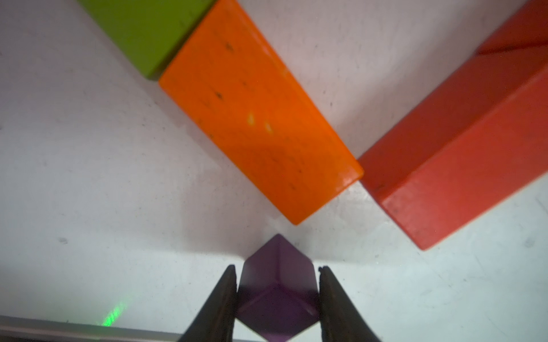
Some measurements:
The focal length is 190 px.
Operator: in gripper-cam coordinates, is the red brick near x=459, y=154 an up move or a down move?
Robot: Up.
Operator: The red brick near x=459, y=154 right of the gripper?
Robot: yes
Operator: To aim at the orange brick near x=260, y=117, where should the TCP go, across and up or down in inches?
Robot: 0.2 inches left and 3.0 inches up.
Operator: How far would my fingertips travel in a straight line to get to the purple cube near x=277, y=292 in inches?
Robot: It's 0.6 inches.
